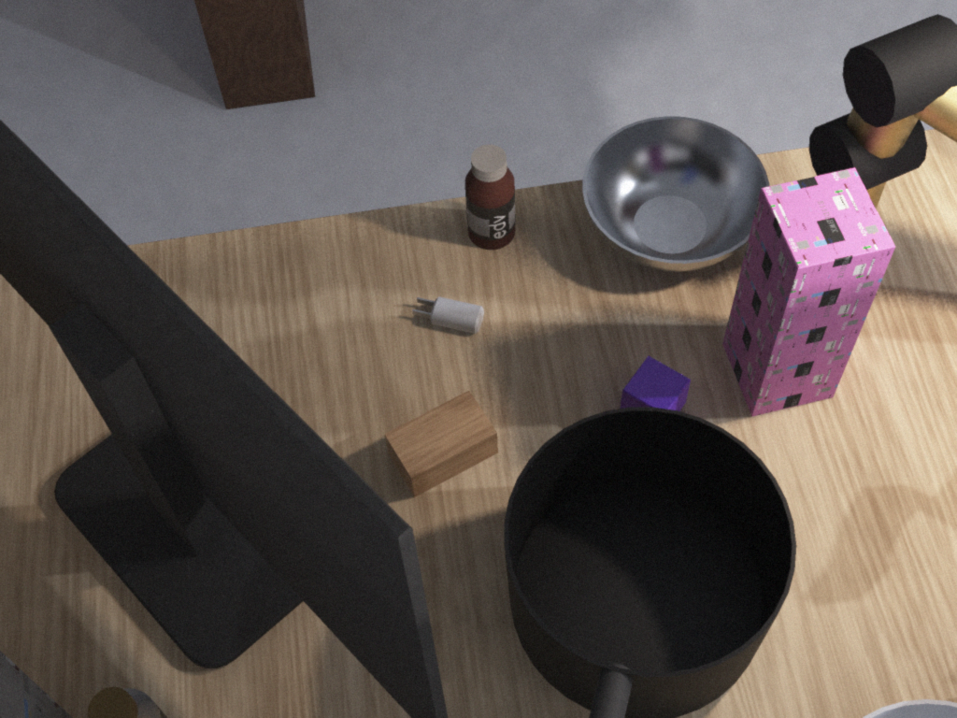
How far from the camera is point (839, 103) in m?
2.377

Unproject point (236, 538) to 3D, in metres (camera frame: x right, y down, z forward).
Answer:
(-0.189, 0.140, 1.010)

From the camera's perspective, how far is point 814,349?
38.86 inches

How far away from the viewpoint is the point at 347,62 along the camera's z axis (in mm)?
2470

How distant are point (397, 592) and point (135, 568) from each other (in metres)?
0.443

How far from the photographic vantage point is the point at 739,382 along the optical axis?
3.523 feet

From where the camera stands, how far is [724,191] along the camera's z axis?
1162 mm

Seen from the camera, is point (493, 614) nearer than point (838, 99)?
Yes

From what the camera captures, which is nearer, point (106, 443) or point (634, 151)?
point (106, 443)

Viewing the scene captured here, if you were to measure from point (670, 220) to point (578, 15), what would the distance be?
1456 millimetres

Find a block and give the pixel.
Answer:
[442,443]

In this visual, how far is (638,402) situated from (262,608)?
33.4cm

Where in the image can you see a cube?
[655,387]

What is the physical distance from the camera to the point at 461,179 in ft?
7.592

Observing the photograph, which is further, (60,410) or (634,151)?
(634,151)

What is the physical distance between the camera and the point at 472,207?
1.114 m

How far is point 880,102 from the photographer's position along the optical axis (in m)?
0.898

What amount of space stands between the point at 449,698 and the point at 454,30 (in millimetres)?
1790

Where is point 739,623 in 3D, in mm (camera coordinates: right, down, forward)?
(196, 198, 968)
